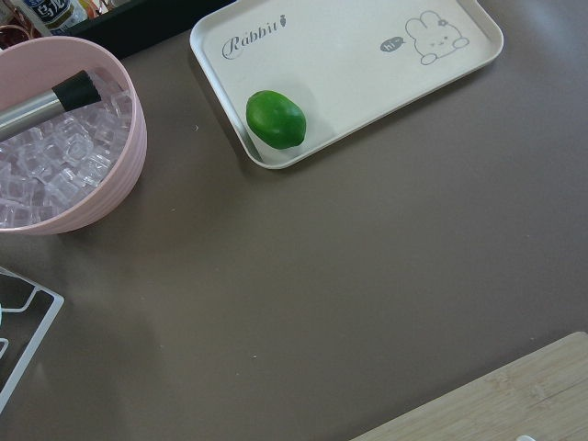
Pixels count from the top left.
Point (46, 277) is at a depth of 446 millimeters.
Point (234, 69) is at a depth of 499 millimeters.
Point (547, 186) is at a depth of 420 millimeters.
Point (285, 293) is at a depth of 415 millimeters.
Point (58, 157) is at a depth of 409 millimeters.
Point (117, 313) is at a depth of 426 millimeters.
